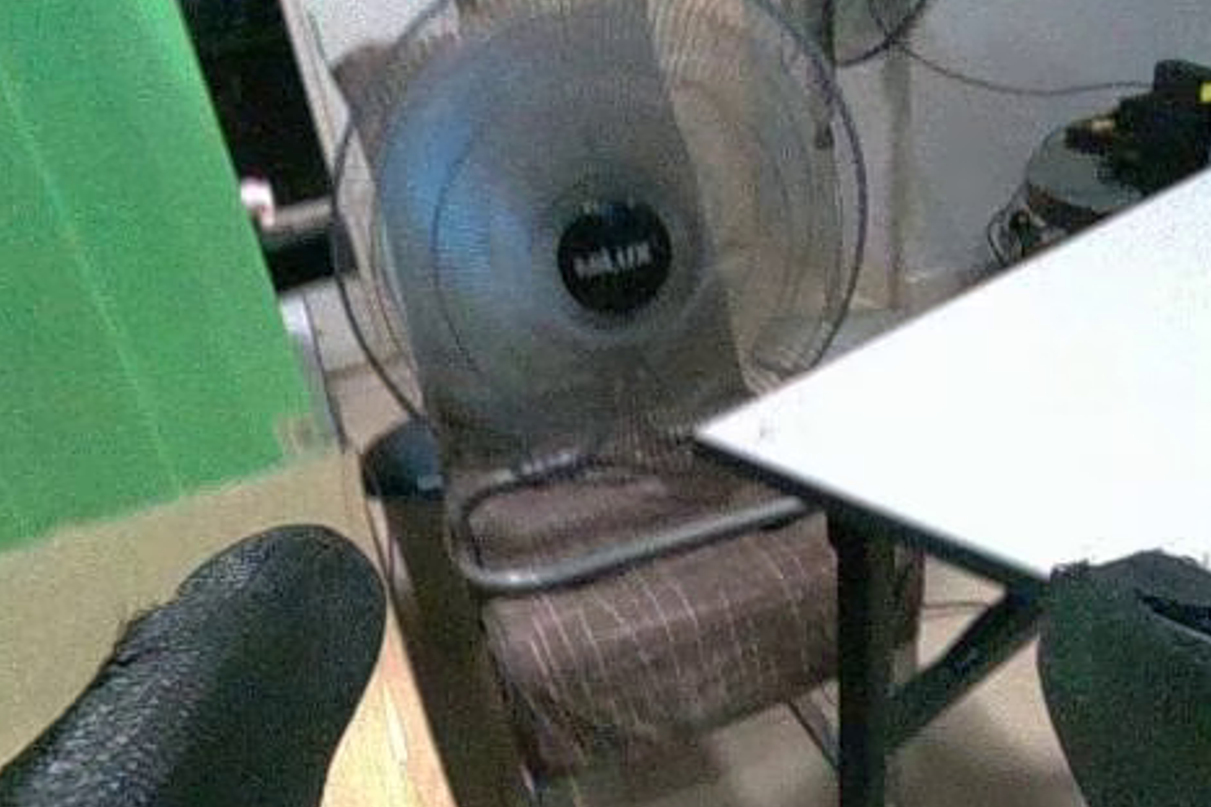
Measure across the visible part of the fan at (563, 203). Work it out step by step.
Actual span ≈ 42.4 cm
Edges: (349, 222), (863, 177)
Span in pixels = √((863 - 349)² + (222 - 177)²) = 516 px
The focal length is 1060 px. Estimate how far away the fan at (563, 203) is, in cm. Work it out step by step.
Distance = focal length × actual span / span in pixels = 1060 × 42.4 / 516 = 87.1 cm
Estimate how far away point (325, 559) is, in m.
0.093
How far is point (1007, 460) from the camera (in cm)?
49.7
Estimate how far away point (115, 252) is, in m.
0.533
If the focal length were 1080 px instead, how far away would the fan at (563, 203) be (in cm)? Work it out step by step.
Distance = focal length × actual span / span in pixels = 1080 × 42.4 / 516 = 88.7 cm
